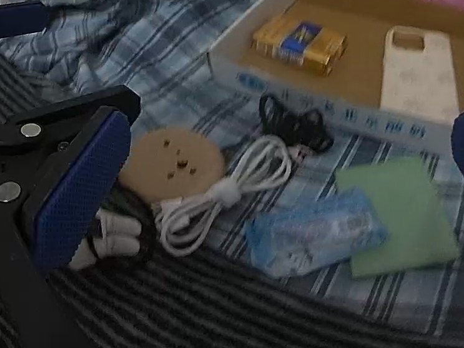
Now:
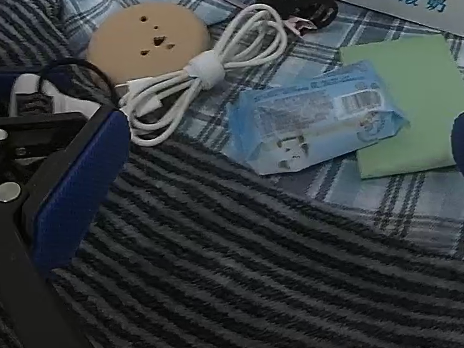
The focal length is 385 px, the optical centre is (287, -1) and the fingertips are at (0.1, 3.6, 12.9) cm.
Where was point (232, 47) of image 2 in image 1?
[246, 174]
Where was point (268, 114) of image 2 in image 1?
[280, 234]
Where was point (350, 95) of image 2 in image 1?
[345, 219]
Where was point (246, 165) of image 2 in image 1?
[263, 270]
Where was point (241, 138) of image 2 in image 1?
[259, 252]
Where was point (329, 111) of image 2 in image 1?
[328, 231]
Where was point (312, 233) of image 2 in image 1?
[316, 320]
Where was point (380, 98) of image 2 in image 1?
[368, 220]
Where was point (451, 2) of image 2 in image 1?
[430, 129]
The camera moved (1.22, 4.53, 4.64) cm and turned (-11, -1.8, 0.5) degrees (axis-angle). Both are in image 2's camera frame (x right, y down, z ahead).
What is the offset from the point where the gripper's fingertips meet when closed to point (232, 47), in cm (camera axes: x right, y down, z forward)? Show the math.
Same point in image 1: (246, 174)
Lens distortion: too large to triangulate
Estimated depth ~ 21.7 cm
Right of the camera = (x - centre x) * depth / focal length = (232 - 287) * 21.7 / 385 = -3.1 cm
Down from the camera = (y - centre y) * depth / focal length = (47 - (-1)) * 21.7 / 385 = 2.7 cm
From the fingertips = (right, down, depth) - fingertips = (-3.1, 2.7, 21.7) - (0.1, 3.6, 12.9) = (-3.2, -0.9, 8.8) cm
Between the fingers? no
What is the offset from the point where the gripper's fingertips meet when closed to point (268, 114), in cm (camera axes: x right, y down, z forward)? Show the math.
Same point in image 1: (280, 234)
Lens distortion: too large to triangulate
Estimated depth ~ 17.2 cm
Right of the camera ~ -0.9 cm
Down from the camera ~ 5.3 cm
From the fingertips = (right, down, depth) - fingertips = (-0.9, 5.3, 17.2) - (0.1, 3.6, 12.9) = (-1.0, 1.7, 4.3) cm
Between the fingers? no
